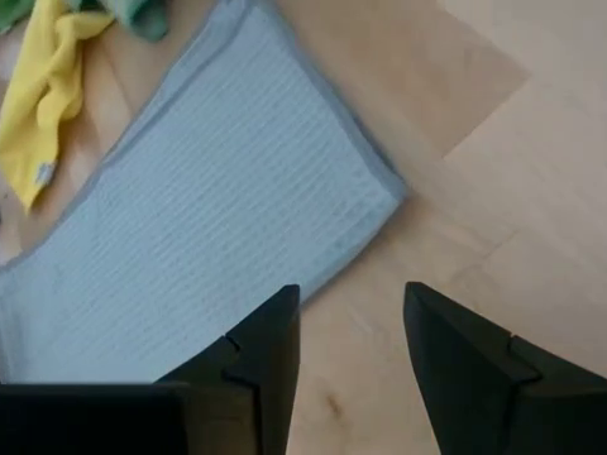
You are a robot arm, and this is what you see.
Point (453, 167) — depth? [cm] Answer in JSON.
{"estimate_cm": 18.4}
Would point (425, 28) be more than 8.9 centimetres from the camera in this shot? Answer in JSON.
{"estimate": true}
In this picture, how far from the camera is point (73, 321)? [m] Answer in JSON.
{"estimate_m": 0.325}
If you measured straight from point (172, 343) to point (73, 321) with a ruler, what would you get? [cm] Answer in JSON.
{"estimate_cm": 11.8}
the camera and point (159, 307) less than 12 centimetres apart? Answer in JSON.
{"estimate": false}
